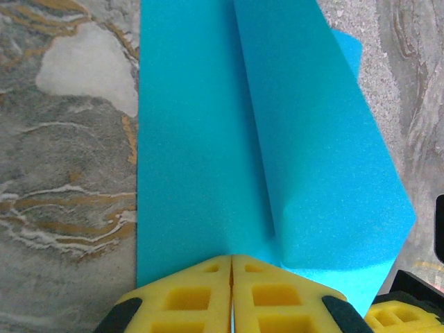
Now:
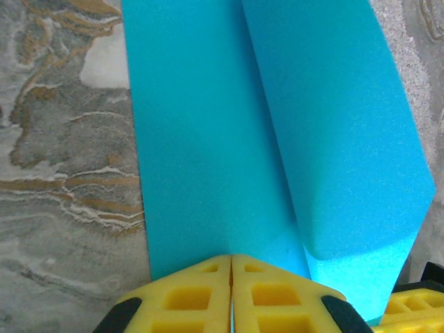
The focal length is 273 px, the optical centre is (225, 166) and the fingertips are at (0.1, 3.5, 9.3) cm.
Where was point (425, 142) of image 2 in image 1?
[395, 155]
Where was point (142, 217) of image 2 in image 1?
[109, 239]
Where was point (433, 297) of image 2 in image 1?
[404, 310]
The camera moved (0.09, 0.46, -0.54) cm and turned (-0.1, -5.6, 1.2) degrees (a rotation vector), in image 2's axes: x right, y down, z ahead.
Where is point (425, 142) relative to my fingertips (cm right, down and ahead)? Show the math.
Match in image 1: (395, 155)
Lens distortion: small
Corrected for the turn = (395, 155) rotated by (0.1, 5.6, -1.2) degrees = (434, 150)
Shift in x = 434 − 425 = 9 px, too small to triangulate
Depth by eye ≈ 16.3 cm
Right of the camera ≈ 12.1 cm
Down from the camera ≈ -1.5 cm
Offset = (right, down, depth) − fingertips = (12.1, -1.5, 16.3) − (0.1, 3.5, 9.3) = (12.0, -5.0, 7.0) cm
Between the fingers? no
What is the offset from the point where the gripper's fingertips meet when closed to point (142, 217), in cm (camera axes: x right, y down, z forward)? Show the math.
Match in image 1: (109, 239)
Lens distortion: small
Corrected for the turn = (109, 239) rotated by (0.1, 5.6, -1.2) degrees = (141, 238)
Shift in y = 238 − 217 = 21 px
Pixels from centre = 238 − 166 = 72 px
Depth = (focal length × move down − pixels from centre × move ahead) ÷ shift = (273 × 0.46 − 72 × (-0.54)) ÷ 21 = (125.58 − (-38.88)) ÷ 21 = 164.46 ÷ 21 = 7.8 cm
Right of the camera = (x − centre x) × depth ÷ focal length = (142 − 225) × 7.8 ÷ 273 = -2.4 cm
Down from the camera = (y − centre y) × depth ÷ focal length = (217 − 166) × 7.8 ÷ 273 = 1.5 cm
Offset = (right, down, depth) − fingertips = (-2.4, 1.5, 7.8) − (0.1, 3.5, 9.3) = (-2.5, -2.0, -1.5) cm
Between the fingers? no
